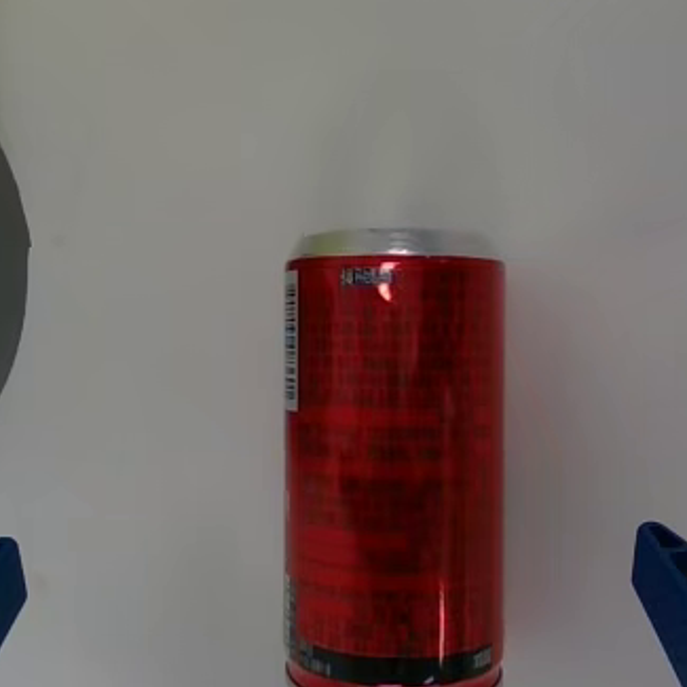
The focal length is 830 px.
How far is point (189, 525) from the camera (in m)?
0.260
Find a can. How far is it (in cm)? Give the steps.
Location: (392, 470)
Opposite edges: (286, 472), (504, 472)
Size in the image = 504 - 286 = 218 px
True size: about 4.9 cm
Distance from the camera = focal length * true size / size in the image = 830 * 4.9 / 218 = 18.7 cm
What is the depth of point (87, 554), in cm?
28.2
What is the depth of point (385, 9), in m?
0.230
